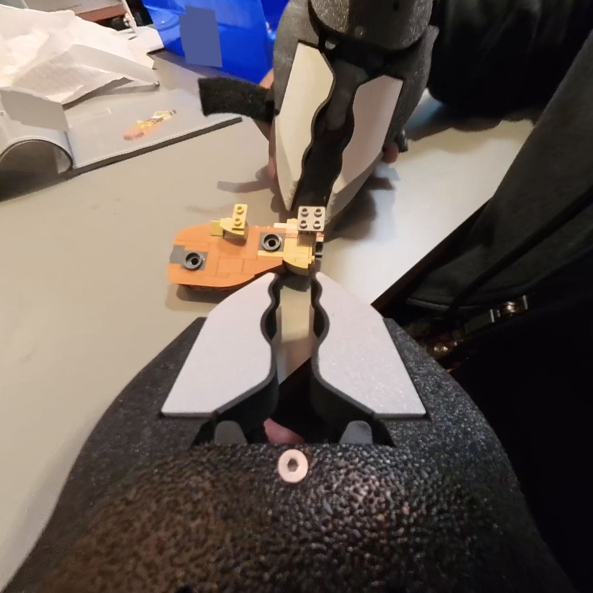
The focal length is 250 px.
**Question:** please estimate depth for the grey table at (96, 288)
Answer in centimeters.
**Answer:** 17.5 cm

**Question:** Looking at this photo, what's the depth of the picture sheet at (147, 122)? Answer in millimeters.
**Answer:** 291 mm

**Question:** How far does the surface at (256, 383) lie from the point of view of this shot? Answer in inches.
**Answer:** 2.7 in

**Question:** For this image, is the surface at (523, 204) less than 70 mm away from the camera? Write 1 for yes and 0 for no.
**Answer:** 0

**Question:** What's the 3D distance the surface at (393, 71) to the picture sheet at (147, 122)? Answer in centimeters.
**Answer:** 27.9 cm

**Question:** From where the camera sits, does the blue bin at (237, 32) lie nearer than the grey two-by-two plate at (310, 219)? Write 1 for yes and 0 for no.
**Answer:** 0

